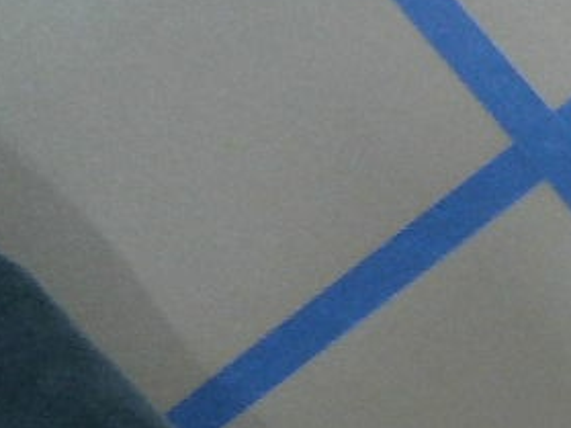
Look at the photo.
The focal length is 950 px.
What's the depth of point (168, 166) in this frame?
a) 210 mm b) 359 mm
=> a) 210 mm
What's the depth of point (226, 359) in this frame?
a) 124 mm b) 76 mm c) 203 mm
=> c) 203 mm
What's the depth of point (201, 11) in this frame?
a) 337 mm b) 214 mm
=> b) 214 mm
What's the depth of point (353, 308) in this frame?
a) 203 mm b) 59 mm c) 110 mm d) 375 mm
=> a) 203 mm
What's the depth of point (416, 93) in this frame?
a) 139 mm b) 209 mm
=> b) 209 mm
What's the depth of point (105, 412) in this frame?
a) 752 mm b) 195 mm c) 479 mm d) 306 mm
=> b) 195 mm
